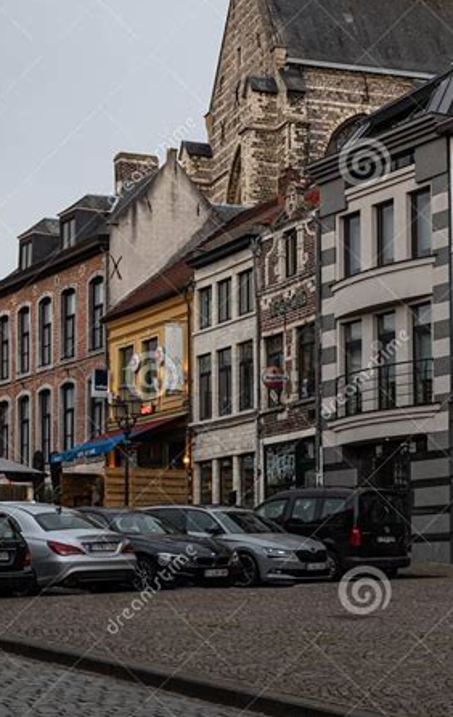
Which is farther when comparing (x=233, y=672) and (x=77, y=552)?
(x=77, y=552)

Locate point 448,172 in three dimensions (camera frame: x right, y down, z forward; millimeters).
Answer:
(5010, -4175, 39465)

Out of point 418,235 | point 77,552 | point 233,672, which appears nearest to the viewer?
point 233,672

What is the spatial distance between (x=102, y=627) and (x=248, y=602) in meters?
4.90

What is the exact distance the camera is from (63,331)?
196ft

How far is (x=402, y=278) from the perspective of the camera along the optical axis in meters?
40.7

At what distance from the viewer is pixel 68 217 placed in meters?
60.8

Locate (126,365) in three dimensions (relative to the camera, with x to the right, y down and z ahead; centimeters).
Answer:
(-310, 22, 5450)

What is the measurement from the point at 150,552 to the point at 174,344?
922 inches

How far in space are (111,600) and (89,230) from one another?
36047 millimetres

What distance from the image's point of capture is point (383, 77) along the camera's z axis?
63.9m

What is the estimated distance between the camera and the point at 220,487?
4911cm

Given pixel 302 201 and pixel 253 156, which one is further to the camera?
pixel 253 156

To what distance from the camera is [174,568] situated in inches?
1093

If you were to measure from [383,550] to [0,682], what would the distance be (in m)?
17.0

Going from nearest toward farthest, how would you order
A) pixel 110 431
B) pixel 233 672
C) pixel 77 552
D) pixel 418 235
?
1. pixel 233 672
2. pixel 77 552
3. pixel 418 235
4. pixel 110 431

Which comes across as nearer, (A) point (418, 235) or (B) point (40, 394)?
(A) point (418, 235)

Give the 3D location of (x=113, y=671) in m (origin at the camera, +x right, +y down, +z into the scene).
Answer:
(-0.97, 2.68, 15.27)

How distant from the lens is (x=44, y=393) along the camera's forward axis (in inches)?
2403

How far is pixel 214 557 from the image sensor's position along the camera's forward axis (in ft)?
91.7

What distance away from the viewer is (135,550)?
92.0 feet

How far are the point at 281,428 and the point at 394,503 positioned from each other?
1364 cm

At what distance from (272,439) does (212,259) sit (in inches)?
243
